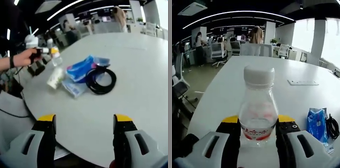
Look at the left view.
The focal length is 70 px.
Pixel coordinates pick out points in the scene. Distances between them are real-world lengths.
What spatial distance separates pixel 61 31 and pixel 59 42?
0.709 meters

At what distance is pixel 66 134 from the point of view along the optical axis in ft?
0.528

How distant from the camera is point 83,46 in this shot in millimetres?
603

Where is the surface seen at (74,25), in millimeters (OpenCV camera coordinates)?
(-471, -2852, 2789)

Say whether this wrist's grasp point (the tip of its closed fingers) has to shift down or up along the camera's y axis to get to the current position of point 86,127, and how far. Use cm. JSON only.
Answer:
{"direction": "down", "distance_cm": 5.6}

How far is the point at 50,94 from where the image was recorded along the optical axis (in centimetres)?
28.7

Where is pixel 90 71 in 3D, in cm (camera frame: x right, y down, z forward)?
(2.4, -4.9, 28.2)

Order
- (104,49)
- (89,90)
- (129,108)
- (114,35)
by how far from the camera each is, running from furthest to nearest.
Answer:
(114,35) → (104,49) → (89,90) → (129,108)

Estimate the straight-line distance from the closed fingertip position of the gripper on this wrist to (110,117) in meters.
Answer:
0.074

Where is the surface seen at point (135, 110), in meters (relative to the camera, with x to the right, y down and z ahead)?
(0.133, 0.070, 0.149)

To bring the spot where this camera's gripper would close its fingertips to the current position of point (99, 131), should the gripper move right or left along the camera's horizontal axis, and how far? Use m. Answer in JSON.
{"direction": "right", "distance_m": 0.028}

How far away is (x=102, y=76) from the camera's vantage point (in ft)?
0.876

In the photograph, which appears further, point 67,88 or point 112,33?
point 112,33

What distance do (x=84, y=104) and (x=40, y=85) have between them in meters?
0.294

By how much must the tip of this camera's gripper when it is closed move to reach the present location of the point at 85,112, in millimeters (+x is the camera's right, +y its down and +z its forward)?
(-3, 27, 66)

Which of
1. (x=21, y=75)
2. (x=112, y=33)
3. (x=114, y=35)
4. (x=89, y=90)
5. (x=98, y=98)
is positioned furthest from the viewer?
(x=21, y=75)

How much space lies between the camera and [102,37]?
67.7 centimetres

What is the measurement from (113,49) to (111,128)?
431 mm

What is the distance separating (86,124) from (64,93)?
0.144 meters

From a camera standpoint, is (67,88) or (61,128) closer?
(61,128)

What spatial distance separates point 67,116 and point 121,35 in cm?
83.9

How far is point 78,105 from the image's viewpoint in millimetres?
218

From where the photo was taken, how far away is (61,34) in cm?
333.0

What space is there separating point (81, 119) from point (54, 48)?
0.368 m

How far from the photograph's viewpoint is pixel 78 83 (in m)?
0.273

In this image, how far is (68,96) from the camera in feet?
0.838

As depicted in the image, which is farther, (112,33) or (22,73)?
(22,73)
